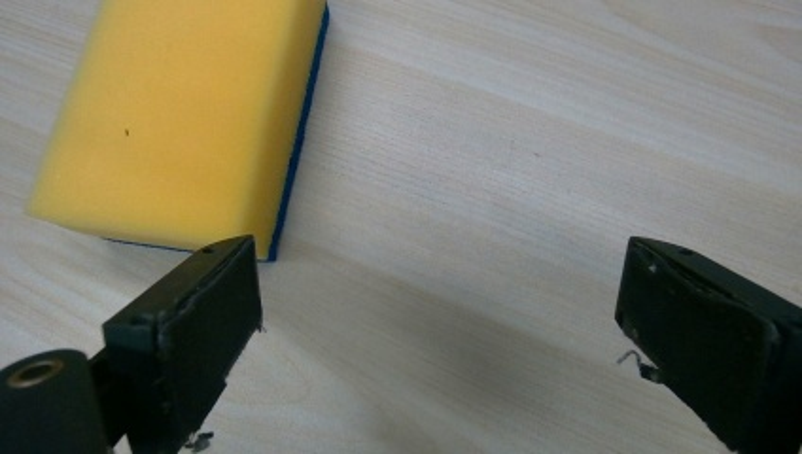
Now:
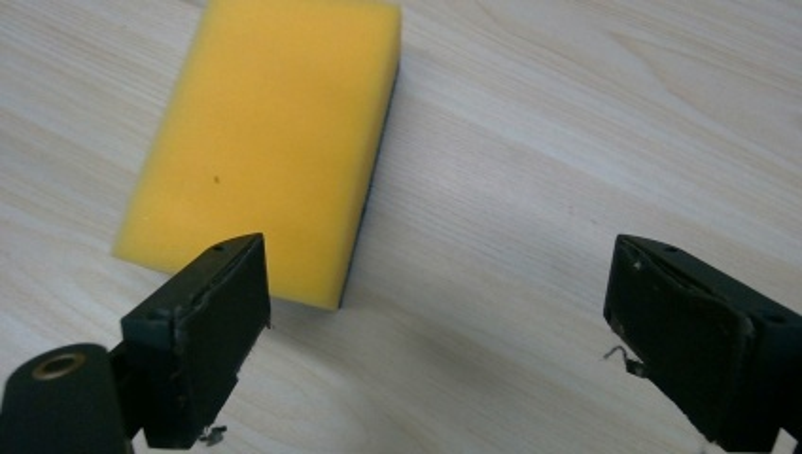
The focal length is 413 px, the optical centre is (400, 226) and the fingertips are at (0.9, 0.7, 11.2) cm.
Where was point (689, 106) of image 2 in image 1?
[637, 27]
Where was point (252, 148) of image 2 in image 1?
[161, 99]
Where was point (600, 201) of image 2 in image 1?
[542, 132]
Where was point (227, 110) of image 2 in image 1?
[136, 65]
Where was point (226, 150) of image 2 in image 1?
[135, 103]
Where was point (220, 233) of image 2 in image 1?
[134, 186]
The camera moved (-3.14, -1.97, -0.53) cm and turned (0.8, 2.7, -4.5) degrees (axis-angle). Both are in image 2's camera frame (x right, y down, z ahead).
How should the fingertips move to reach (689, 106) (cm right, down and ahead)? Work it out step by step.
Same point in image 1: (637, 27)
Lens distortion: small
Without the rotation = (637, 27) rotated by (-0.8, -2.7, 4.5) degrees = (624, 57)
Disparity in x = 624 - 689 = -65 px
Pixels from centre = 624 - 400 = 224 px
Depth = (focal length × move right - pixels from centre × move ahead) / disparity = (413 × (-3.14) - 224 × (-0.53)) / (-65) = (-1296.82 - (-118.72)) / (-65) = -1178.1 / (-65) = 18.1 cm
Right of the camera ≈ 12.8 cm
Down from the camera ≈ -5.3 cm
Offset = (right, down, depth) - fingertips = (12.8, -5.3, 18.1) - (0.9, 0.7, 11.2) = (11.9, -6.0, 6.9) cm
Between the fingers? no
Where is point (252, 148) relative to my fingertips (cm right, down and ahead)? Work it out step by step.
Same point in image 1: (161, 99)
Lens distortion: small
Without the rotation = (161, 99) rotated by (-0.8, -2.7, 4.5) degrees = (146, 82)
Disparity in x = 146 - 252 = -106 px
Pixels from centre = 146 - 400 = -254 px
Depth = (focal length × move right - pixels from centre × move ahead) / disparity = (413 × (-3.14) - (-254) × (-0.53)) / (-106) = (-1296.82 - 134.62) / (-106) = -1431.44 / (-106) = 13.5 cm
Right of the camera = (x - centre x) × depth / focal length = (252 - 400) × 13.5 / 413 = -4.8 cm
Down from the camera = (y - centre y) × depth / focal length = (148 - 226) × 13.5 / 413 = -2.5 cm
Offset = (right, down, depth) - fingertips = (-4.8, -2.5, 13.5) - (0.9, 0.7, 11.2) = (-5.7, -3.2, 2.3) cm
Between the fingers? no
